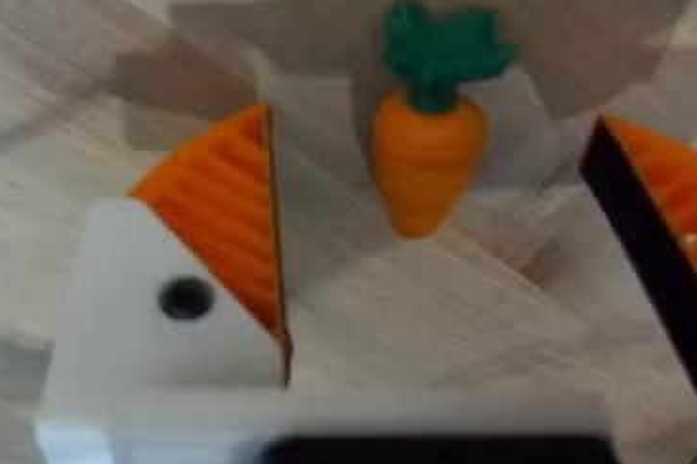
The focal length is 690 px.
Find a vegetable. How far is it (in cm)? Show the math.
Location: (445, 50)
Edges: (376, 114), (486, 127)
Span in pixels = sqrt((486 - 376)^2 + (127 - 114)^2) = 111 px
Actual span: about 2.8 cm
Depth = focal length * actual span / span in pixels = 690 * 2.8 / 111 = 17.4 cm
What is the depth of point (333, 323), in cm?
24.2
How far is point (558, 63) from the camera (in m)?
0.19
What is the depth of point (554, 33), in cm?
18.5
